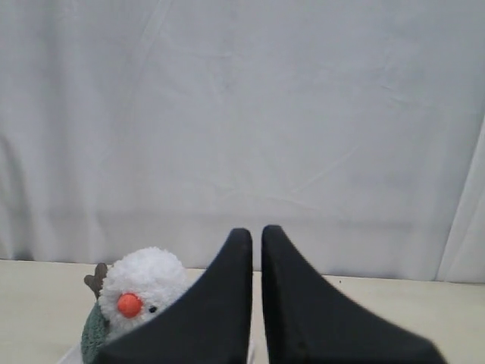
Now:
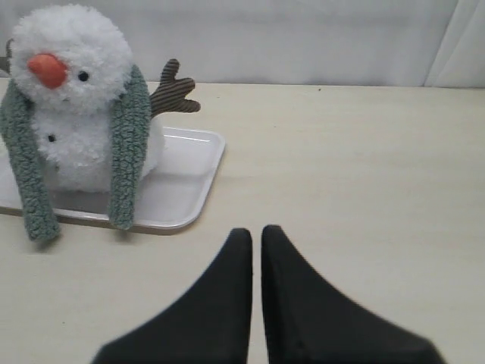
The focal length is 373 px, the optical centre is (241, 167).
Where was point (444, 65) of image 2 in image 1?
[451, 264]
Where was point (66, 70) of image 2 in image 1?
[142, 306]
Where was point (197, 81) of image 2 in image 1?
hidden
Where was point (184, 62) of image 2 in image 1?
hidden
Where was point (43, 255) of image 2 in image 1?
out of view
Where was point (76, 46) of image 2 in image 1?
[152, 287]
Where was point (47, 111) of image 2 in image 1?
[120, 331]
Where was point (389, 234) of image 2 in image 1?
out of view
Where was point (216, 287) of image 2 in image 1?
on the gripper
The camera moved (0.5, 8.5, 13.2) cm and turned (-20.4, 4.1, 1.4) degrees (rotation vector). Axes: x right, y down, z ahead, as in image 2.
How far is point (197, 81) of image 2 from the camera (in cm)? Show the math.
Same point in image 1: hidden, so can't triangulate
Depth by eye ≈ 70.7 cm
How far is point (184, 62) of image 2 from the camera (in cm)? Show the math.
Same point in image 1: hidden, so can't triangulate
Depth by eye ≈ 68.5 cm
